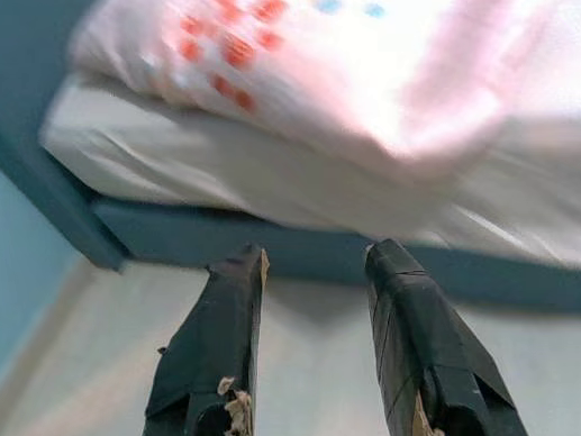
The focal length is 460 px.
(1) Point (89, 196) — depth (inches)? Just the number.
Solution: 34.2
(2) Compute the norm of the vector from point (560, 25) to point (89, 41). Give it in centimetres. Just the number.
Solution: 65.4
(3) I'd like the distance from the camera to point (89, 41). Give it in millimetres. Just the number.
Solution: 680
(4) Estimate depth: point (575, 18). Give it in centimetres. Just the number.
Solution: 58.4
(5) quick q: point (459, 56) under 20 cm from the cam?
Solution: no
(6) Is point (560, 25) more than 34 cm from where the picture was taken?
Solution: yes
